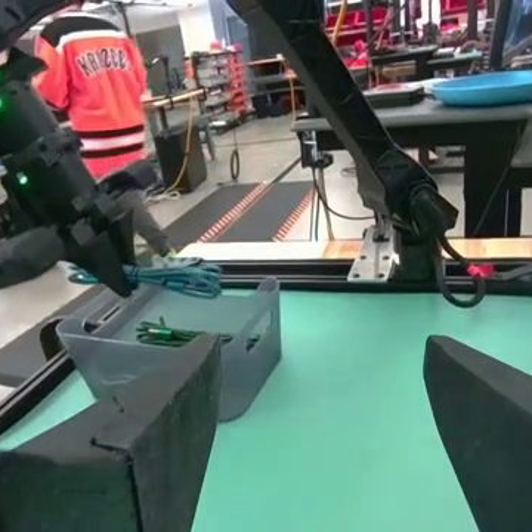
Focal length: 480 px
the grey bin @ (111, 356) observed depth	44.0 cm
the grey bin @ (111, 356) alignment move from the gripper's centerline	left by 16.8 cm, then down by 17.0 cm
